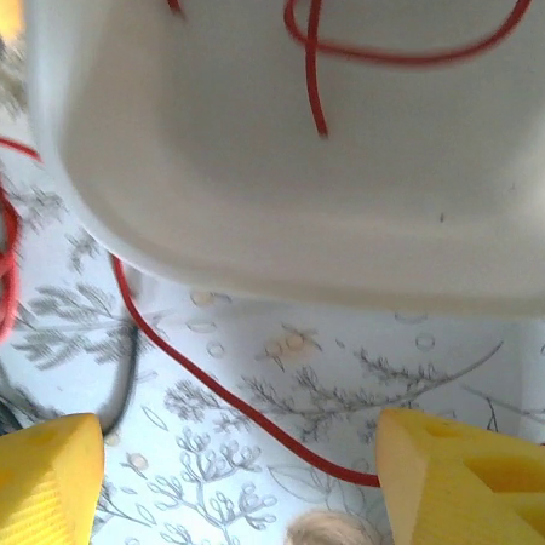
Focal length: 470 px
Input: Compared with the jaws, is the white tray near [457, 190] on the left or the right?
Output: For the white tray near [457, 190], it's right.
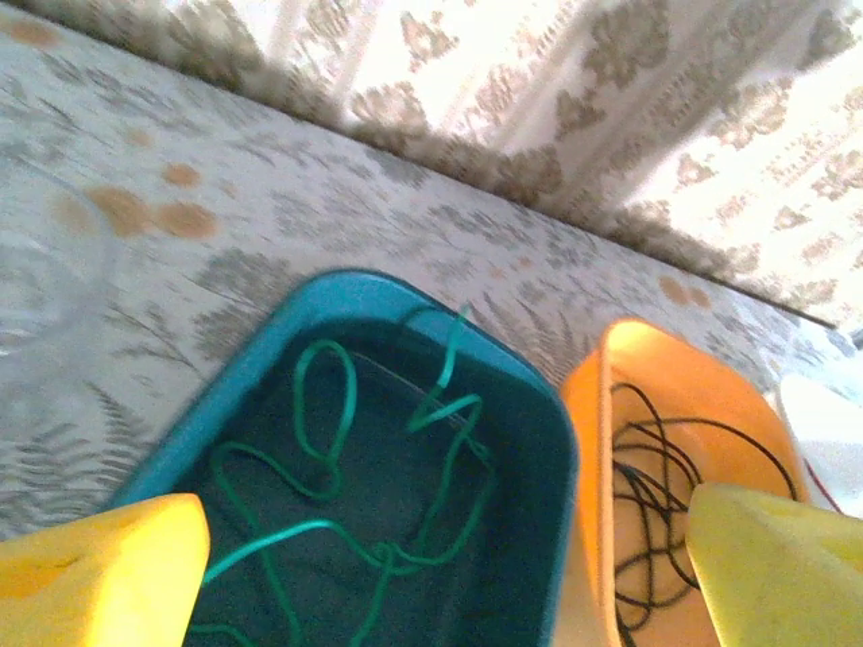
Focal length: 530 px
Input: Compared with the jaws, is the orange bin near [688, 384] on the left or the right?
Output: For the orange bin near [688, 384], it's right.
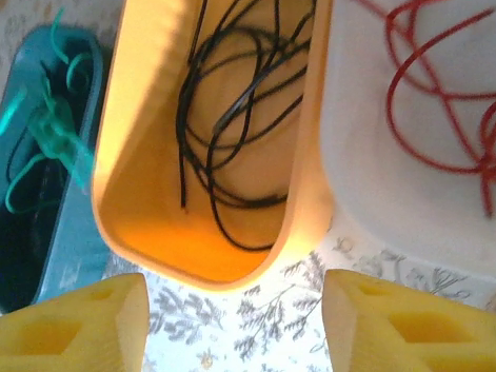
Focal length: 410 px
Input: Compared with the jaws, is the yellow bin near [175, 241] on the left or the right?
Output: For the yellow bin near [175, 241], it's left.
